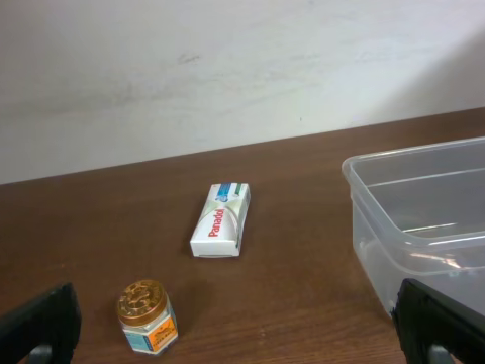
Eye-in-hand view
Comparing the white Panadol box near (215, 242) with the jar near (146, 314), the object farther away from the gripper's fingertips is the white Panadol box.
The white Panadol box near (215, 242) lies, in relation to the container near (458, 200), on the left side of it in the image.
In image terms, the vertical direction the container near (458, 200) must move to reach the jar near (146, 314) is down.
